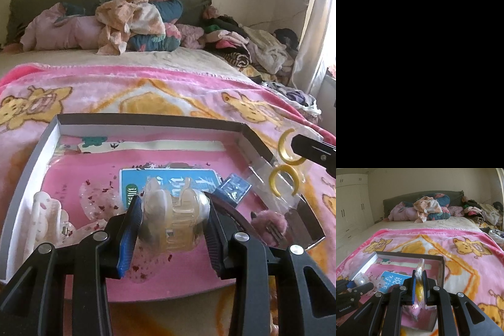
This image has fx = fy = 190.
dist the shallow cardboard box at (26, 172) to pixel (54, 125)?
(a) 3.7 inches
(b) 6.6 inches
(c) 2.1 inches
(a) 3.7 inches
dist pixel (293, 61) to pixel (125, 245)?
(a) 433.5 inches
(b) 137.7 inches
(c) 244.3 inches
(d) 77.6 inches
(d) 77.6 inches
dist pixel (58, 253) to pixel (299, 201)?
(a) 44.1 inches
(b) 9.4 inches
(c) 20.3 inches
(b) 9.4 inches
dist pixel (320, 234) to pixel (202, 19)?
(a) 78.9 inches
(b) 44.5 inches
(a) 78.9 inches
